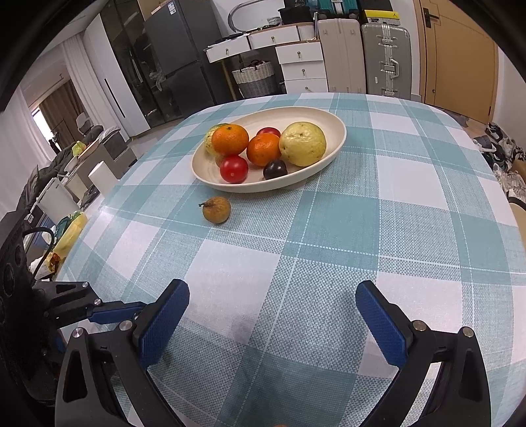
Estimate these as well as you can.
Q1. Cropping in from just one edge, from which edge, bottom or top, would the small brown wrinkled fruit at (216, 208) survive longer than the bigger pale fruit at (302, 143)?
A1. Top.

Q2. Which way would a fan aimed from the small brown wrinkled fruit at (216, 208) at the bigger pale fruit at (302, 143) push the air, left or right as seen by the camera?
A2. Right.

Q3. Would nudging the small brown wrinkled fruit at (216, 208) leftward in the camera's view give it more room from the bigger pale fruit at (302, 143)?
A3. Yes.

